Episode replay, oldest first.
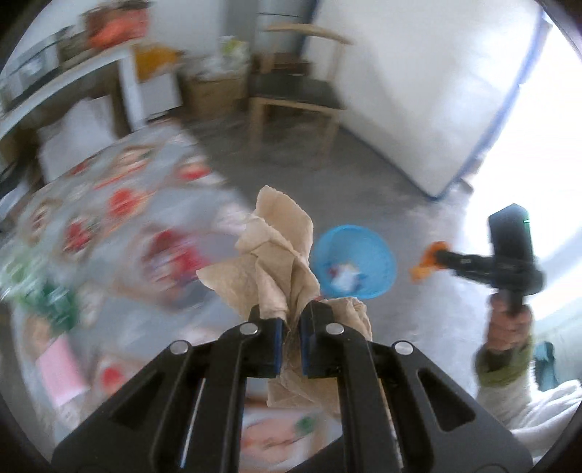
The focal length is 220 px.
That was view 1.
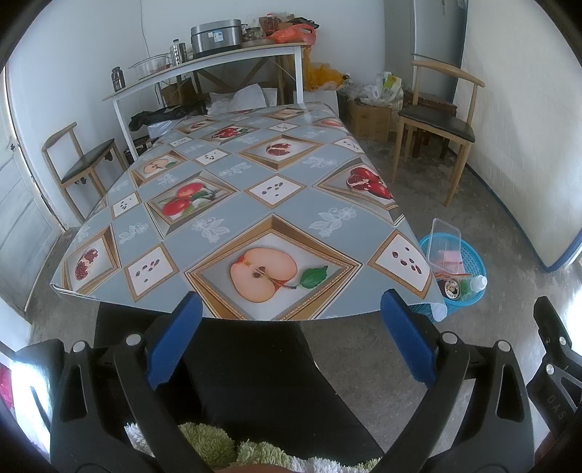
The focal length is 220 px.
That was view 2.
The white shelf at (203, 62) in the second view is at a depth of 78.2 centimetres.
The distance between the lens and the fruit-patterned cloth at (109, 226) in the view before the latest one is 31.0 centimetres.
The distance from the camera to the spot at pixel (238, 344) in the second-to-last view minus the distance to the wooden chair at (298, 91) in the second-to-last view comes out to -81.8 centimetres.
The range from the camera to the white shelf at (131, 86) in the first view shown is 83.5 centimetres.
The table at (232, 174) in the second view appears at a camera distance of 36.8 centimetres.
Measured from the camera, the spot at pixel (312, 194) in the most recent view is 30.6 centimetres away.
